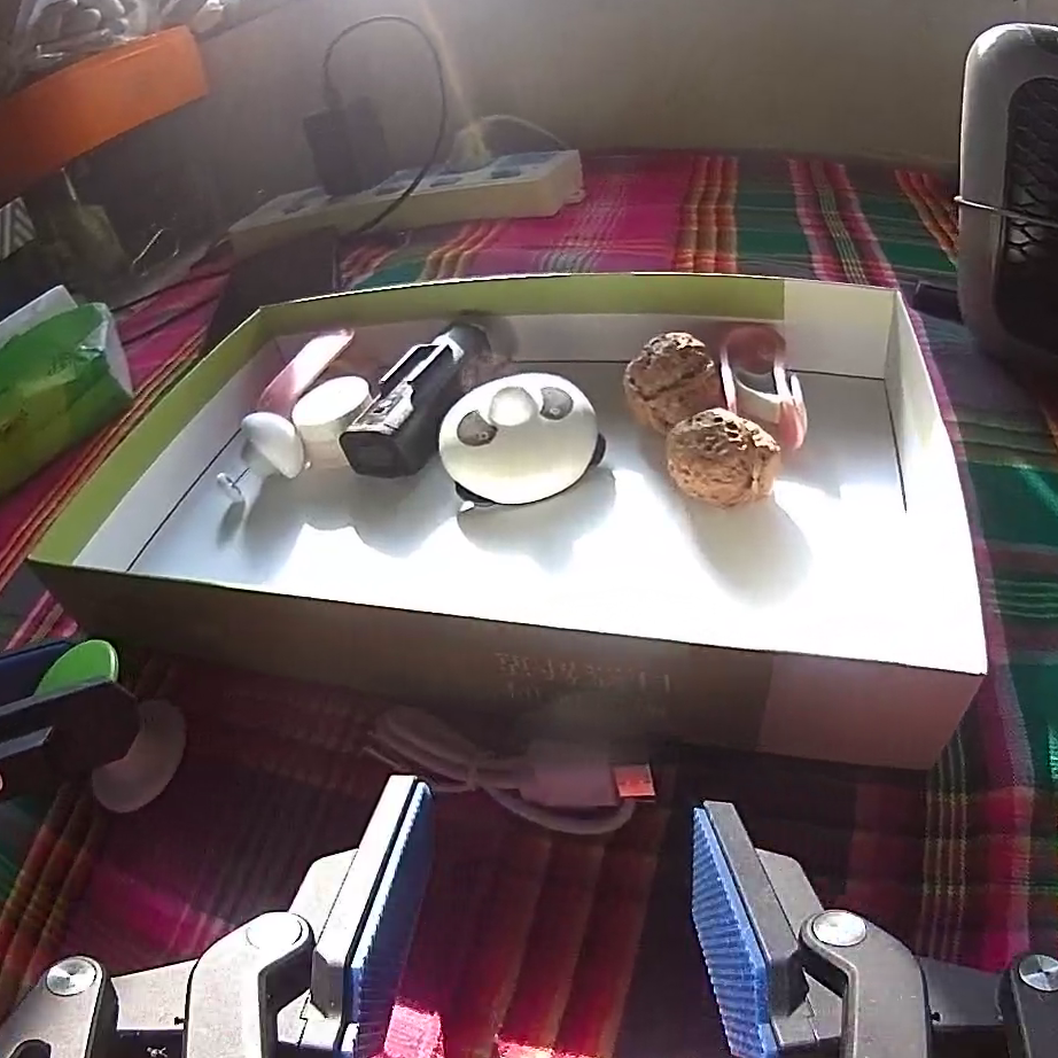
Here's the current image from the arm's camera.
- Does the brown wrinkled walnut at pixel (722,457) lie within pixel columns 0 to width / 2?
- no
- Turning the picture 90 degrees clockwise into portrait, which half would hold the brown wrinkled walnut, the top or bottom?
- bottom
